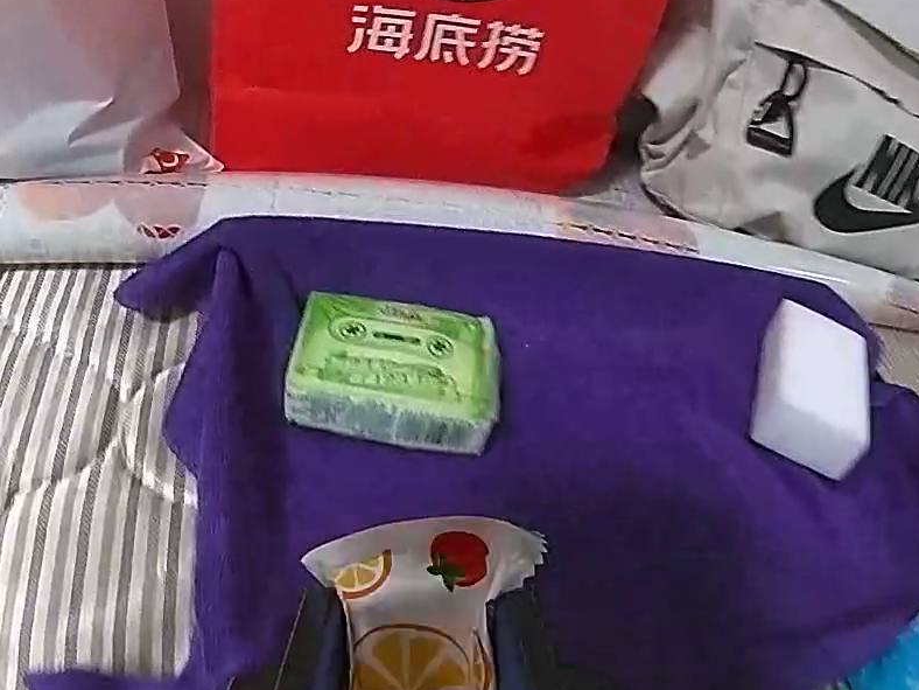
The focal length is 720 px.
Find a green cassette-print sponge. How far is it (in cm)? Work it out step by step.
Location: (393, 371)
Opposite edges: (291, 354), (500, 392)
Size in the image = √((500 - 291)² + (392 - 354)²) = 212 px
Real size ≈ 7.6 cm
Distance = focal length × real size / size in the image = 720 × 7.6 / 212 = 25.8 cm
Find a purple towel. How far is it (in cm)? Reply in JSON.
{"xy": [604, 482], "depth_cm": 27.9}
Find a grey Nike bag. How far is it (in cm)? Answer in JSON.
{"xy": [826, 144], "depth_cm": 35.7}
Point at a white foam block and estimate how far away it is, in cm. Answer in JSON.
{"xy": [809, 388], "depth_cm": 28.6}
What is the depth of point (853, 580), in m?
0.269
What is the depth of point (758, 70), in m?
0.351
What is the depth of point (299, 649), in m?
0.102
